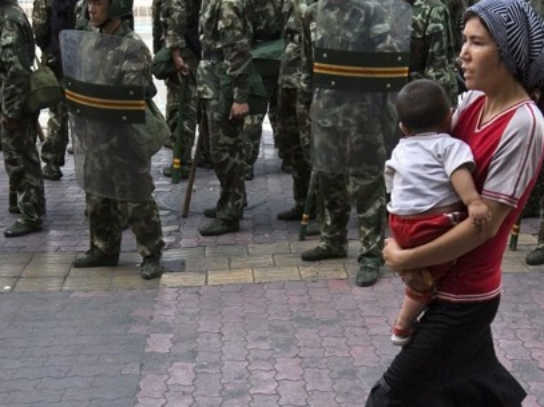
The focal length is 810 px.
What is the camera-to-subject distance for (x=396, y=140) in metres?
5.33

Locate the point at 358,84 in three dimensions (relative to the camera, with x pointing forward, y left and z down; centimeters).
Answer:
(519, -56, -76)

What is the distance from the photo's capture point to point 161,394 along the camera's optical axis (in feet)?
13.3

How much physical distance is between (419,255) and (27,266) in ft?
13.5

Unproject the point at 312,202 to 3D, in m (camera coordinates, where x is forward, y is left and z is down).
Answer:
(6.21, -0.31, -0.01)

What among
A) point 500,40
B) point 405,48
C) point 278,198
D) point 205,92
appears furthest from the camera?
point 278,198

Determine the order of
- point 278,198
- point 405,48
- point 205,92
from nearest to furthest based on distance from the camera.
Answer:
point 405,48 → point 205,92 → point 278,198

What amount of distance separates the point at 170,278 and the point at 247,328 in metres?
1.02

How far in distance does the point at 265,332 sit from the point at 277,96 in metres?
2.67

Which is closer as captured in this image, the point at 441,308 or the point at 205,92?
the point at 441,308

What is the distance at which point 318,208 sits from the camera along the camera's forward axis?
6465 mm

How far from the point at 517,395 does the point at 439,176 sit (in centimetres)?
83

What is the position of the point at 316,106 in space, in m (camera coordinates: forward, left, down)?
(5.35, -0.30, -0.64)

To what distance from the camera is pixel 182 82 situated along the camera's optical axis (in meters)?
6.59

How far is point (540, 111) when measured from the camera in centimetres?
245

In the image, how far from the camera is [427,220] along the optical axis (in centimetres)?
245

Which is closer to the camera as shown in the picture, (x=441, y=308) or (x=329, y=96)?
(x=441, y=308)

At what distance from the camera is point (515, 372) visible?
13.3 ft

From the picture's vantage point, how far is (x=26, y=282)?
18.5ft

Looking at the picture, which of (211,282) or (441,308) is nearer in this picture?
(441,308)

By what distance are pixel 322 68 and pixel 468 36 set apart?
9.37ft

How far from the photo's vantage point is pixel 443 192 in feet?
7.98

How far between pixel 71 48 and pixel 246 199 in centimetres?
223
